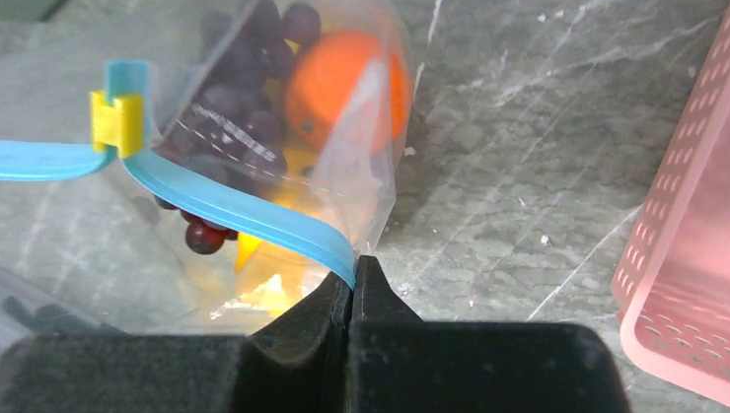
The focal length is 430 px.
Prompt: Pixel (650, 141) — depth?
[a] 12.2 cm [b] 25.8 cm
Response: b

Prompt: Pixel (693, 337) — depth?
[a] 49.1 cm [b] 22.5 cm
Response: b

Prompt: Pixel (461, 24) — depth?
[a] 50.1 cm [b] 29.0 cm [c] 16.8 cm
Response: b

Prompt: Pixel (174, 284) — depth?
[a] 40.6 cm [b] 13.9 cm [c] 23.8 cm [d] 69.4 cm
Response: a

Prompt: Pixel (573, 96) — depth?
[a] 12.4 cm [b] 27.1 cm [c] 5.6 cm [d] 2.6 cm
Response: b

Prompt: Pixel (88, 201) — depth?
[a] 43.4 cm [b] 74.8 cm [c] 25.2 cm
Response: a

